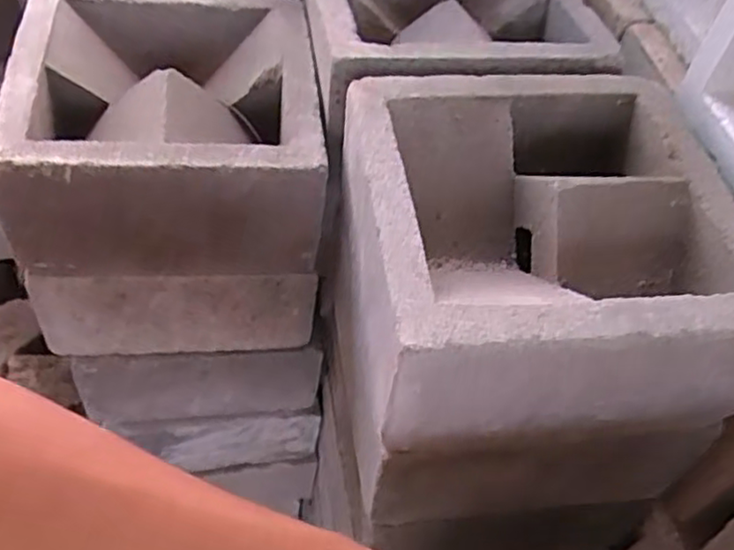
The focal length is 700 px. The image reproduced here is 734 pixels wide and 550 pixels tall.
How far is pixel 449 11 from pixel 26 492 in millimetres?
425

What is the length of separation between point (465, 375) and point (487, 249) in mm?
125

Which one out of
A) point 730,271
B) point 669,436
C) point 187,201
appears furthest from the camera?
point 187,201

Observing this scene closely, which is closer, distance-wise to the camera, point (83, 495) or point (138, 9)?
point (83, 495)

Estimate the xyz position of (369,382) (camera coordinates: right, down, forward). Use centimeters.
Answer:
(0.1, 6.6, 42.6)

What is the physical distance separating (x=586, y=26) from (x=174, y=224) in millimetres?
331

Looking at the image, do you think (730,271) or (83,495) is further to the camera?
(730,271)

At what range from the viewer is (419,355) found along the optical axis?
0.298 m

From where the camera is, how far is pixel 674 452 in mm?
411

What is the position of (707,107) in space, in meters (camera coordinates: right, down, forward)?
(0.209, -0.103, 0.434)

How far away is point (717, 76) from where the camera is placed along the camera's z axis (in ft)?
1.435

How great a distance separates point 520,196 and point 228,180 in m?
0.176

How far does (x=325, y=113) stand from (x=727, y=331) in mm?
272

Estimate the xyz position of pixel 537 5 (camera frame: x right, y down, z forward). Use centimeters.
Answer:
(13.0, -20.6, 53.8)

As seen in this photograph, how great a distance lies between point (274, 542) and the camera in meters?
0.274

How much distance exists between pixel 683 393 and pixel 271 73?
0.331m

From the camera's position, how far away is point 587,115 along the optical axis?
448mm

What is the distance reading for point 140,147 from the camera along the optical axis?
16.09 inches

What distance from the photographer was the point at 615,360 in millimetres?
323

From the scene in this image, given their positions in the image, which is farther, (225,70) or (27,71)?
(225,70)

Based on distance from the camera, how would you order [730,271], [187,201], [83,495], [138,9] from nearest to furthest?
[83,495]
[730,271]
[187,201]
[138,9]

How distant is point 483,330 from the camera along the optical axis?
30.5 centimetres

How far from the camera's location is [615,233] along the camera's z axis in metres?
0.383
